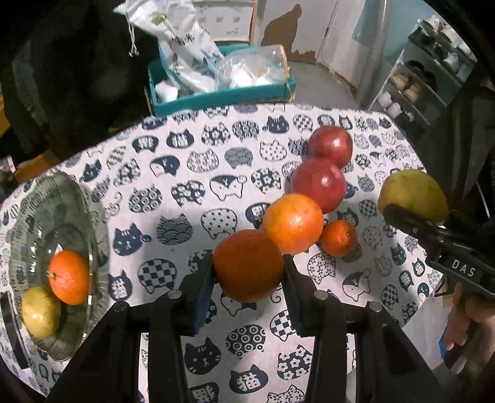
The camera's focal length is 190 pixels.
**Question:** Would it be a mistake to say the large orange at (248, 262) is farther from the camera than the small orange at (339, 237)?
**Answer:** yes

**Question:** If a reach ended at the large orange at (248, 262) instead of the small orange at (339, 237), which way must the arm go to fix it, left or right?
**Answer:** right

**Question:** Looking at the front of a transparency of this image, is the large orange at (248, 262) on the right or left of the small orange at (339, 237)?
**Answer:** left

